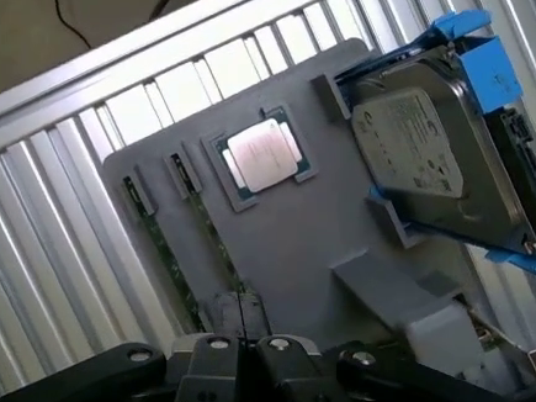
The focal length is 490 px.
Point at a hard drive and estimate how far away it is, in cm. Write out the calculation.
Position in the image: (454, 163)
Opposite edges: (410, 54), (490, 246)
Apparent span = √((490 - 410)² + (246 - 54)²) = 208 px
True span ≈ 10.3 cm
Distance from the camera = focal length × true span / apparent span = 490 × 10.3 / 208 = 24.3 cm
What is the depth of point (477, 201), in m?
0.227
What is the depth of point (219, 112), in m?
0.348
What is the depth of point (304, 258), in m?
0.352
